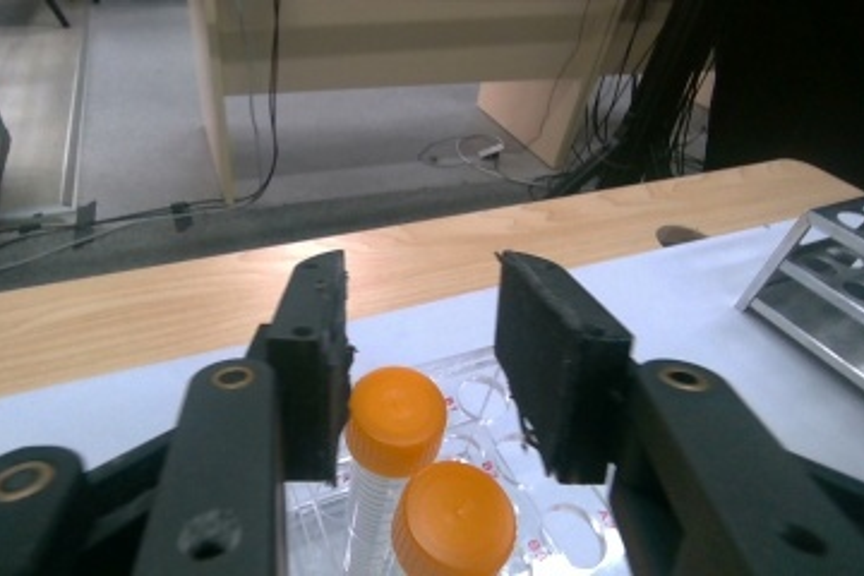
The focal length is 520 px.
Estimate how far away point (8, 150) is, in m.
1.57
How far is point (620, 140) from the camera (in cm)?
141.1
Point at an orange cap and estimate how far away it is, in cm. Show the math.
Position in the image: (397, 404)
Endpoints: (396, 368), (396, 476)
Apparent span = 476 - 368 = 108 px
Physical span ~ 2.2 cm
Distance from the camera = focal length * physical span / apparent span = 520 * 2.2 / 108 = 10.6 cm
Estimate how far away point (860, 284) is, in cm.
27.6
